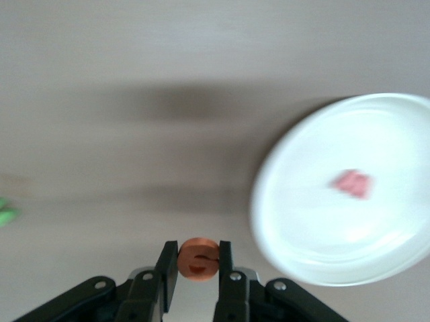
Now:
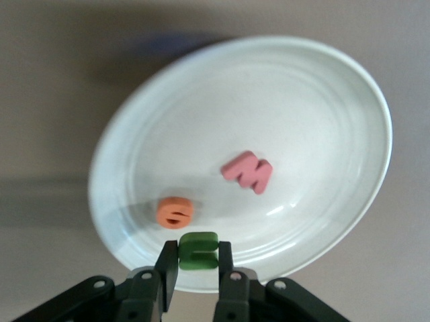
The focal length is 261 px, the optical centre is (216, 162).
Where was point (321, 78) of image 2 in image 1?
[402, 112]
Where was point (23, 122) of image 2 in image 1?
[213, 164]
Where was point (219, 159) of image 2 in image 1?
[332, 176]
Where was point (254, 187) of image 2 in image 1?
[360, 195]
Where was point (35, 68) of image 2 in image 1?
[223, 132]
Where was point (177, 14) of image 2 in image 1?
[303, 90]
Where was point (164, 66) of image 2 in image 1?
[295, 120]
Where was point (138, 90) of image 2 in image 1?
[279, 137]
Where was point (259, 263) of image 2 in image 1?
[371, 262]
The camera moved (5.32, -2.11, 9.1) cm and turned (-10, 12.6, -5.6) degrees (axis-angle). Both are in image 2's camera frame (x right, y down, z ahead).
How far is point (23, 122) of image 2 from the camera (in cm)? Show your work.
In image 1: (213, 164)
Lens distortion: small
With the camera's turn undone = (213, 164) rotated by (10, -12.6, 5.6) degrees = (156, 114)
Parallax in x = 156 - 23 = 133 px
Pixels from centre = 156 - 216 = -60 px
Depth = (focal length × move right - pixels from centre × move ahead) / parallax = (261 × 5.32 - (-60) × 9.1) / 133 = (1388.52 - (-546)) / 133 = 1934.52 / 133 = 14.5 cm
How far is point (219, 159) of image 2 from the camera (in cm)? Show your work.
In image 1: (332, 176)
Lens distortion: small
With the camera's turn undone = (332, 176) rotated by (10, -12.6, 5.6) degrees = (269, 139)
Parallax in x = 269 - 219 = 50 px
Pixels from centre = 269 - 216 = 53 px
Depth = (focal length × move right - pixels from centre × move ahead) / parallax = (261 × 5.32 - 53 × 9.1) / 50 = (1388.52 - 482.3) / 50 = 906.22 / 50 = 18.1 cm
